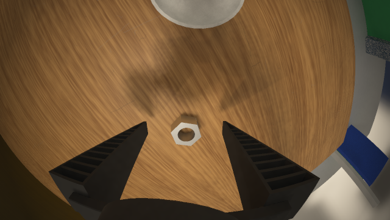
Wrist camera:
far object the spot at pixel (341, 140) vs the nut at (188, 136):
the spot at pixel (341, 140)
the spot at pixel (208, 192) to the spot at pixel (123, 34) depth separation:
14.3 cm
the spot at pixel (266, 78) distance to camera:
16.3 cm
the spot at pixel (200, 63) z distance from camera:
14.7 cm
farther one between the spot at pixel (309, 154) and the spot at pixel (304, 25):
the spot at pixel (309, 154)
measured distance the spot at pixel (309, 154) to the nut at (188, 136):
31.5 cm
